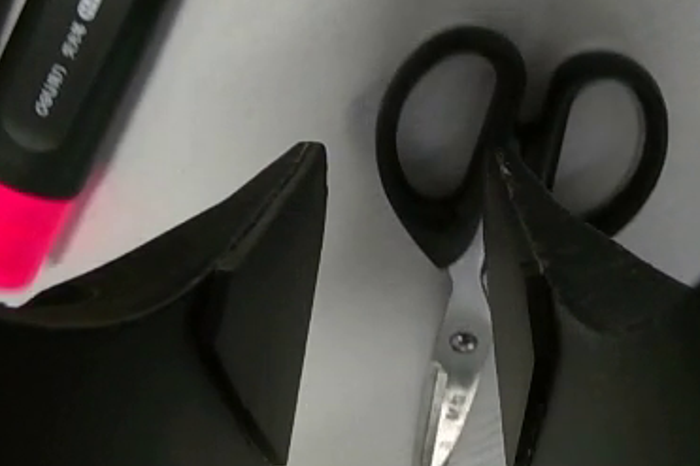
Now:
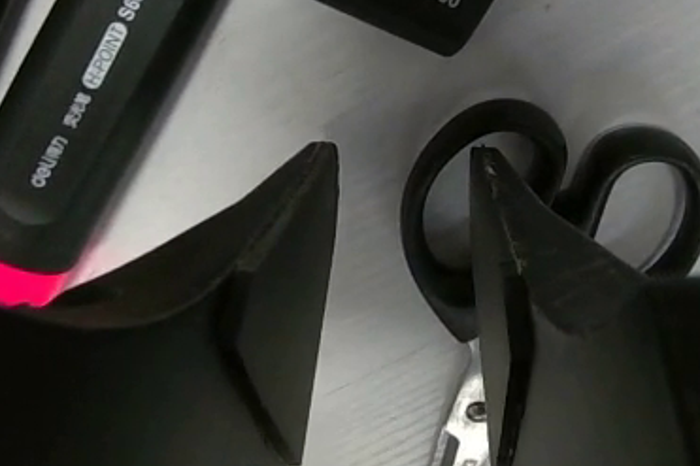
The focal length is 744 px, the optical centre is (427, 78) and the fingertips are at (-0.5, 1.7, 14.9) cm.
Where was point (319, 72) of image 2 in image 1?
[293, 3]
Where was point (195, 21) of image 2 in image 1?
out of view
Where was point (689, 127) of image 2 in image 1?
[646, 51]
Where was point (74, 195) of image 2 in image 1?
[75, 122]
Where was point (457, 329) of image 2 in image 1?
[437, 256]
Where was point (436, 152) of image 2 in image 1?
[405, 76]
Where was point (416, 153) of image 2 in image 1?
[386, 80]
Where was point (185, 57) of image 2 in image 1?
out of view
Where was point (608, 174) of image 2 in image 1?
[566, 96]
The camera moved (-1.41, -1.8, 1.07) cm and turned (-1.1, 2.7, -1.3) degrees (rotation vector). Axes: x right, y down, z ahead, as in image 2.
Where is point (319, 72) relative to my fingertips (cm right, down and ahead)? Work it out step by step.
Match in image 1: (293, 3)
Lens distortion: small
With the camera's turn undone = (293, 3) rotated by (1.1, -2.7, 1.3) degrees = (258, -16)
Parallax in y = -16 - 72 = -88 px
Pixels from centre = -16 - 78 = -94 px
Depth = (focal length * move down - pixels from centre * move ahead) / parallax = (744 * (-1.8) - (-94) * 1.07) / (-88) = (-1339.2 - (-100.58)) / (-88) = -1238.62 / (-88) = 14.1 cm
Right of the camera = (x - centre x) * depth / focal length = (319 - 427) * 14.1 / 744 = -2.0 cm
Down from the camera = (y - centre y) * depth / focal length = (72 - 78) * 14.1 / 744 = -0.1 cm
Offset = (right, down, depth) - fingertips = (-2.0, -0.1, 14.1) - (-0.5, 1.7, 14.9) = (-1.5, -1.8, -0.8) cm
Between the fingers? maybe
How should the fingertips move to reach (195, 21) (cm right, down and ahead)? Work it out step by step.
Match in image 1: out of view, so can't triangulate
Depth ~ 13.4 cm
Right of the camera = (x - centre x) * depth / focal length = (195 - 427) * 13.4 / 744 = -4.2 cm
Down from the camera = (y - centre y) * depth / focal length = (21 - 78) * 13.4 / 744 = -1.0 cm
Offset = (right, down, depth) - fingertips = (-4.2, -1.0, 13.4) - (-0.5, 1.7, 14.9) = (-3.7, -2.7, -1.5) cm
Between the fingers? no
